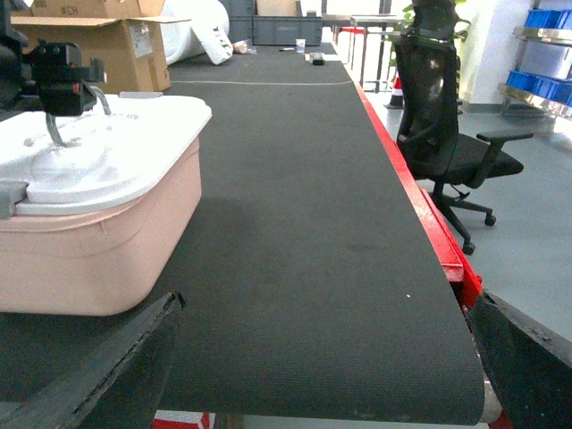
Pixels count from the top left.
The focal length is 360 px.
Prompt: Distance from the spot at 63,71 to the spot at 146,281, in centimetres? A rough figure will do. Leave out the unit.
Response: 21

Prompt: Find the distance between the spot at 416,188 and the camera. [centimetres] A rough figure will do. Leave out the unit.
Response: 67

Prompt: distance camera the spot at 281,118
[centimetres] A rough figure will do. Leave out the unit.
Response: 104

Prompt: Which one is deeper in the image, the spot at 254,251 or the spot at 63,71?
Response: spot at 254,251

Prompt: the depth at the spot at 113,33, in centimetres? A rough figure will do. Leave out the unit.
Response: 109

